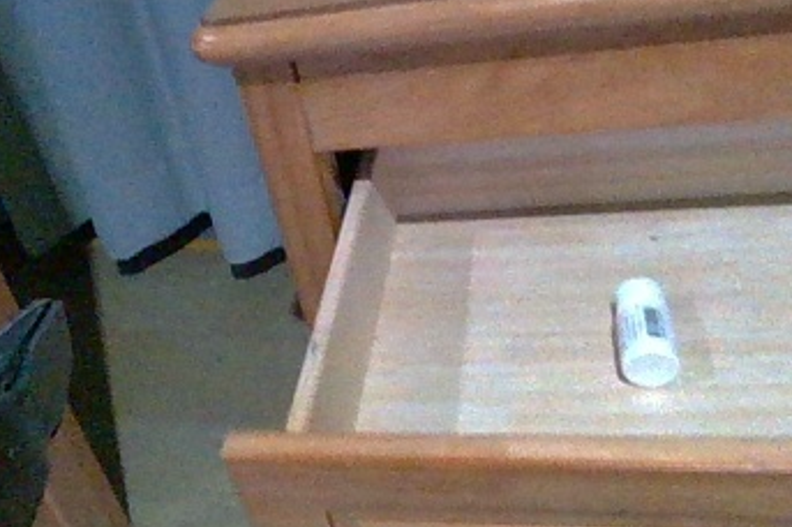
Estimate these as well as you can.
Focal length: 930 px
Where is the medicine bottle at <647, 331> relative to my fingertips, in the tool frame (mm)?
153 mm to the right, then 267 mm down, then 304 mm forward
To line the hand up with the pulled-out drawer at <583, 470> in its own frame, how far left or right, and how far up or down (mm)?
79 mm to the right, then 208 mm down
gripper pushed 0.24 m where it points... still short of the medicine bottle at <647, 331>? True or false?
True
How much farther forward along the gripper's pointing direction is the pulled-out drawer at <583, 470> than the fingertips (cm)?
16.1 cm
